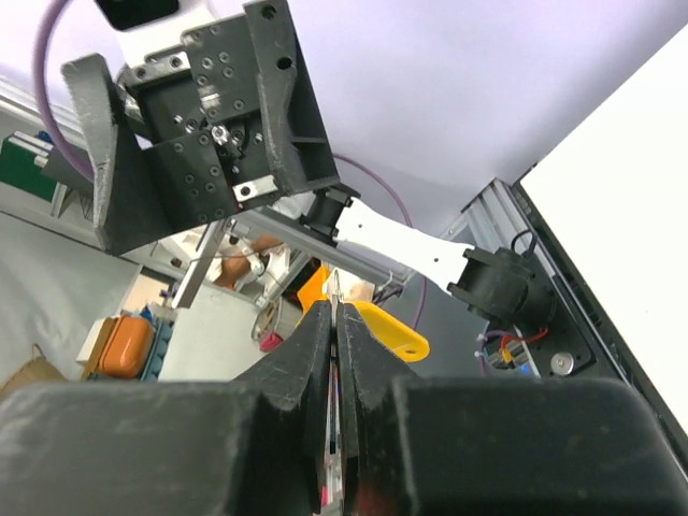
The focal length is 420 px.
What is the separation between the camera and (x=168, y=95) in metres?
0.24

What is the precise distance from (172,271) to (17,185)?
1.09m

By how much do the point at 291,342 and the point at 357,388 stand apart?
3.2 cm

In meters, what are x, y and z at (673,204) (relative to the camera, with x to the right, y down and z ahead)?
(0.384, -0.060, 0.484)

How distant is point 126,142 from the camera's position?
0.20 metres

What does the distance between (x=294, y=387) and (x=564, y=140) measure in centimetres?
72.7

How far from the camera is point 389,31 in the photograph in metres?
0.59

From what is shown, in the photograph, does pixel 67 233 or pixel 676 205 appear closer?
pixel 676 205

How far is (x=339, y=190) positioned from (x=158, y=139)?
37.3 centimetres

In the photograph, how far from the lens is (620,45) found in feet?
2.04

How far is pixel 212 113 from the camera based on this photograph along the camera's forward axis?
9.02 inches

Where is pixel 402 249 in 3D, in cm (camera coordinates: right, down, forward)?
(7.9, -0.9, 55.4)

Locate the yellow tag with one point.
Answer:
[382,328]

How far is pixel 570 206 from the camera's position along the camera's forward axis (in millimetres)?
608

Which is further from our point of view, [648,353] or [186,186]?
[648,353]

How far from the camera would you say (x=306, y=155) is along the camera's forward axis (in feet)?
0.73

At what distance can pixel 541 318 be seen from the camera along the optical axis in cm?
53.9

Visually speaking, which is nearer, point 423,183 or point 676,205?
point 676,205
